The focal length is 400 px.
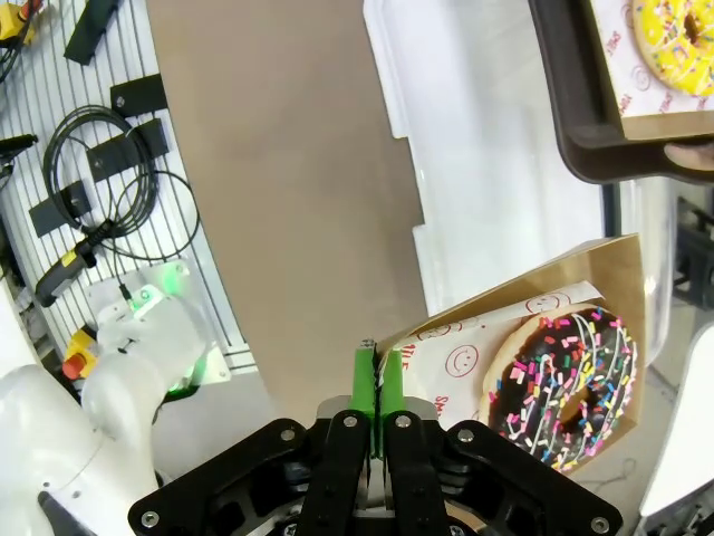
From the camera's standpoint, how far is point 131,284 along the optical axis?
63.1cm

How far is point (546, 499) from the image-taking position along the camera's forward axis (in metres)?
0.07

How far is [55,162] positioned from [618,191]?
30.96 inches

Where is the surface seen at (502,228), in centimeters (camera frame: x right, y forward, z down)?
(17.0, 45.8, -5.7)

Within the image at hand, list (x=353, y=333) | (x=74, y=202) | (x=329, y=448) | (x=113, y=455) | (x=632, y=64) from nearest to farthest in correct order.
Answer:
(x=329, y=448)
(x=632, y=64)
(x=113, y=455)
(x=353, y=333)
(x=74, y=202)

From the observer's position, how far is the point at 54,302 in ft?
2.12

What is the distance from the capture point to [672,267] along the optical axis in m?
0.32

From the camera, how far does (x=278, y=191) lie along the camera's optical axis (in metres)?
0.45

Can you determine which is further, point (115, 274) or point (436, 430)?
point (115, 274)

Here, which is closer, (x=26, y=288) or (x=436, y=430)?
(x=436, y=430)

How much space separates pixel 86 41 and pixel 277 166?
449mm

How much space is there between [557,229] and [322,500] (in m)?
0.47

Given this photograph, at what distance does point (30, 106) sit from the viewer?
1.716 feet

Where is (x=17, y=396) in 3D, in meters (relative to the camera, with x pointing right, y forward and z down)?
(-0.339, 0.287, 0.119)

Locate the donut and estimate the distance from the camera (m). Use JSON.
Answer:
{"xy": [565, 386], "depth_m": 0.160}

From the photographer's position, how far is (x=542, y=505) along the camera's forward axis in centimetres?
7.3

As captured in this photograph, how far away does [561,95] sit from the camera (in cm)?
22.5

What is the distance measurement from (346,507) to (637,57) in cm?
35.2
